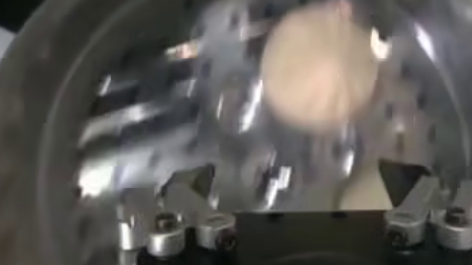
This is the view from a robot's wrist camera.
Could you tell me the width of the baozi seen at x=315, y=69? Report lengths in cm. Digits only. 7.2
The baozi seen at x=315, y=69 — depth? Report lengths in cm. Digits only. 26.6
